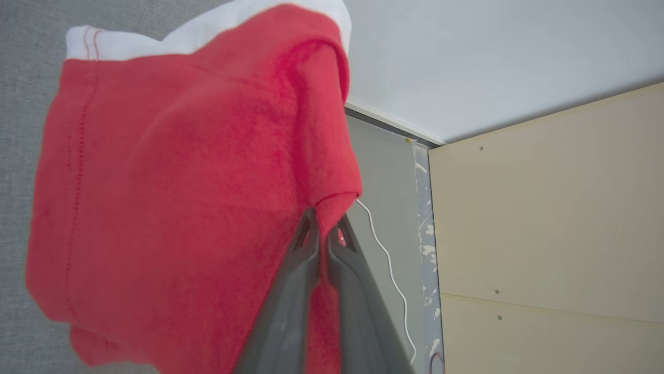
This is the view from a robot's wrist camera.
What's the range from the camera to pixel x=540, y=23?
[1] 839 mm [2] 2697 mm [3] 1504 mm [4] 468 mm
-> 4
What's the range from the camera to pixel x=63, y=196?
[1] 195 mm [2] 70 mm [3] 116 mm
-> 3
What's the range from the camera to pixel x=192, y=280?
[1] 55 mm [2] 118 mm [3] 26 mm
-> 2
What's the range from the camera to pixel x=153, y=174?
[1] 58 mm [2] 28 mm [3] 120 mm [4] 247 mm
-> 3
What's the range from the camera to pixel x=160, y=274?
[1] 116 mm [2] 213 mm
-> 1
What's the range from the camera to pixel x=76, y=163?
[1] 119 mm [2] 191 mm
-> 1
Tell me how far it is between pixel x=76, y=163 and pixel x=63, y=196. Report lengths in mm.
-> 17 mm.
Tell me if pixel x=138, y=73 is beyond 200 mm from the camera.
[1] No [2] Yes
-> 1
